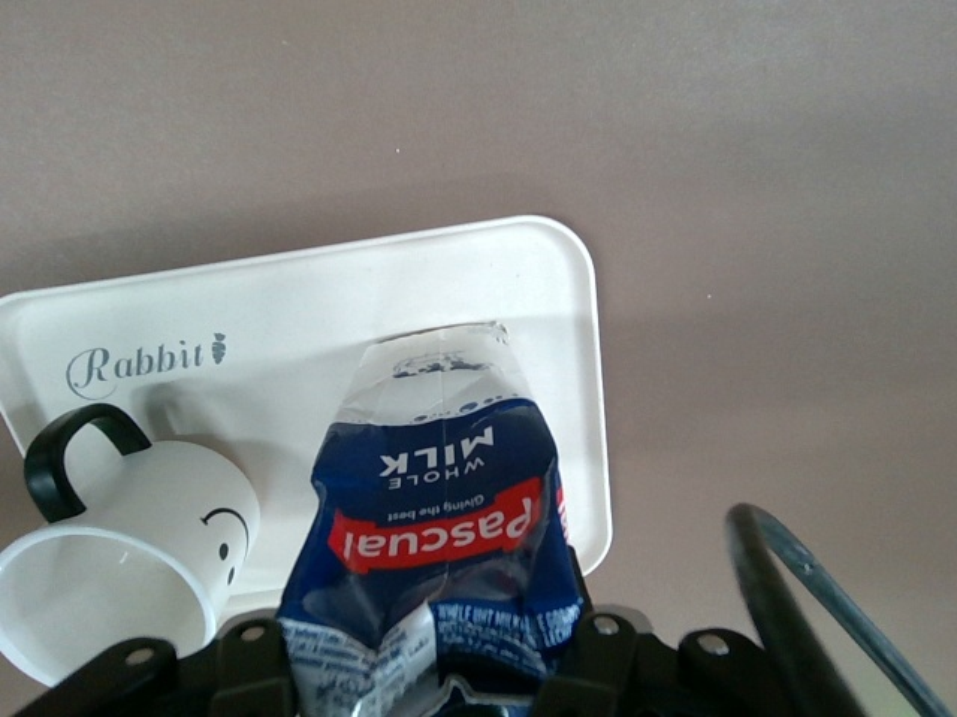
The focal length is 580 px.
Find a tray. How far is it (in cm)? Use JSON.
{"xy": [231, 357], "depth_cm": 29.6}
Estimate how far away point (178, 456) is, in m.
0.294
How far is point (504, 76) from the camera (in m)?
0.259
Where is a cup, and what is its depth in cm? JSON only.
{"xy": [97, 583], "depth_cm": 29.8}
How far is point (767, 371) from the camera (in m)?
0.318
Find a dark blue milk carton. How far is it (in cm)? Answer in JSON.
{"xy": [434, 583], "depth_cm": 11.6}
